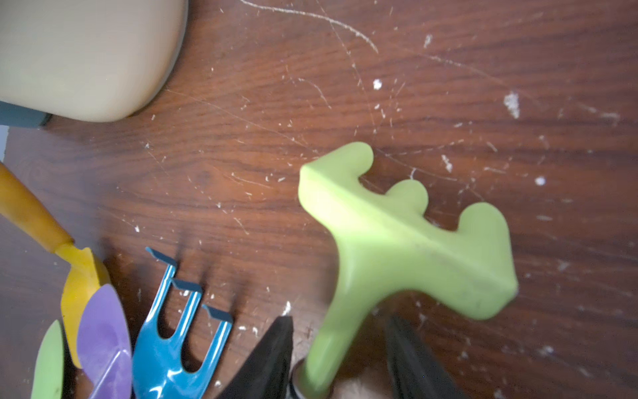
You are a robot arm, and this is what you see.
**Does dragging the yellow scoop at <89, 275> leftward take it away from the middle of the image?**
yes

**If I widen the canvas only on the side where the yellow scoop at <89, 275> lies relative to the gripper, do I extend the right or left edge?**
left

